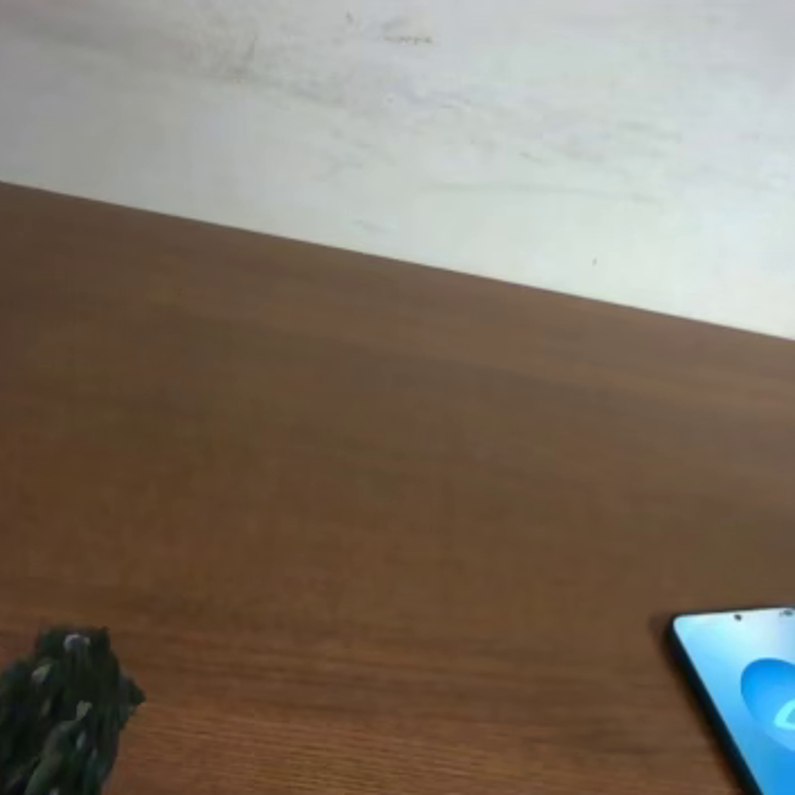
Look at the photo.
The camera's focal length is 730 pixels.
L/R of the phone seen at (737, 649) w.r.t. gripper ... right
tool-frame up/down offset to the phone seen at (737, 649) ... down by 17 centimetres
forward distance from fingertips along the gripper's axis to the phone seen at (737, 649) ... 17 centimetres
